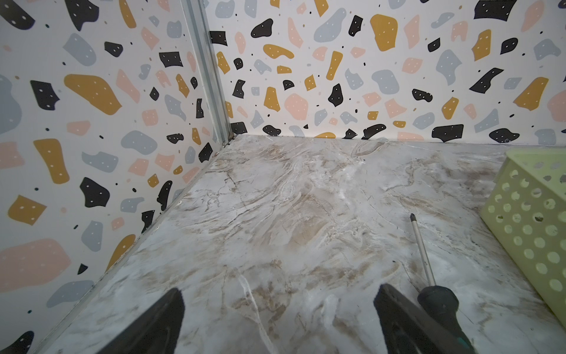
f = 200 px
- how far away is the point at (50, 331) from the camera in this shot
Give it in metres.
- 0.234 metres
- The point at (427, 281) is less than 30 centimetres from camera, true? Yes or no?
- yes
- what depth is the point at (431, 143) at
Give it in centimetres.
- 39.0 centimetres
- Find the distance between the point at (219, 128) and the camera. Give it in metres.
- 0.512 metres
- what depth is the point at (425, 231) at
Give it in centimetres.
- 24.0 centimetres
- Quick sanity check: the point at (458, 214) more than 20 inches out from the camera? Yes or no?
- no
